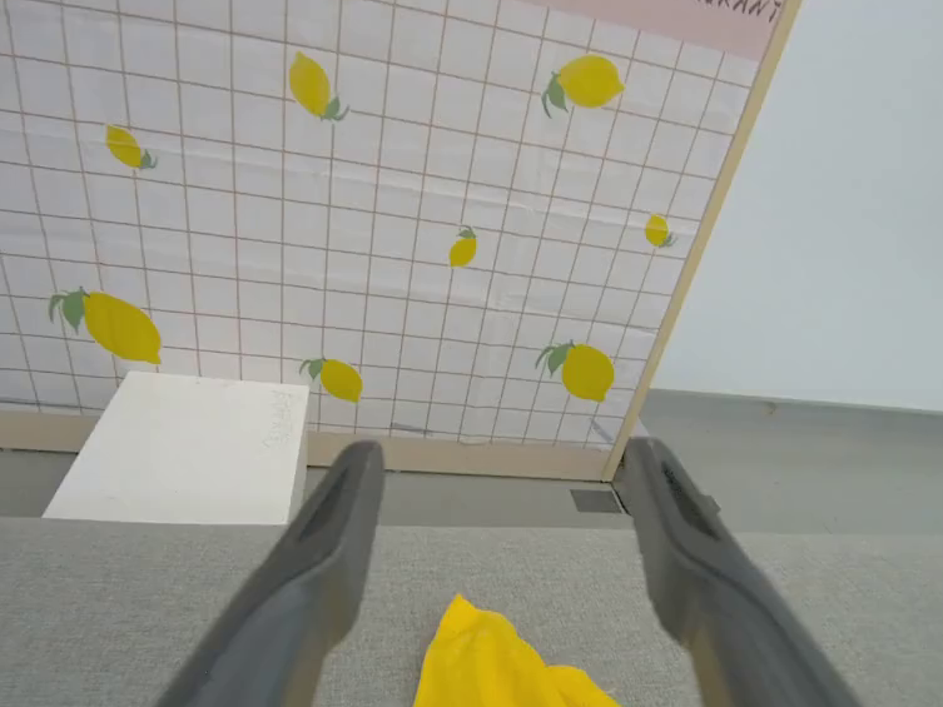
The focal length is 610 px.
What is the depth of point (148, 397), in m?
0.731
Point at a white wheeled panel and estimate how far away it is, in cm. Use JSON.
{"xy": [931, 200], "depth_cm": 98.0}
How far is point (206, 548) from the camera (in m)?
0.310
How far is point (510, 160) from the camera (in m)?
0.673
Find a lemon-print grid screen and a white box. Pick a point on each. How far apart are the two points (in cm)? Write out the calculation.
Lemon-print grid screen: at (179, 175), depth ~ 62.8 cm
White box: at (187, 453), depth ~ 66.3 cm
Difference across the image ~ 29.1 cm
Depth difference = 66.3 - 62.8 = 3.5 cm
Total distance = sqrt(difference across the image**2 + depth difference**2) = sqrt(29.1**2 + 3.5**2) = 29.3 cm
